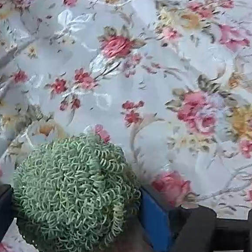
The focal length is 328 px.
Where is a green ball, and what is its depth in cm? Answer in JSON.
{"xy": [74, 195], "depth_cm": 12.4}
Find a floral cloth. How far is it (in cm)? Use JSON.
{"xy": [222, 33], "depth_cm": 19.8}
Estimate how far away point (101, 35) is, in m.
0.23
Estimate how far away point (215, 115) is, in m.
0.18
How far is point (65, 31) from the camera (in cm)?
24.1
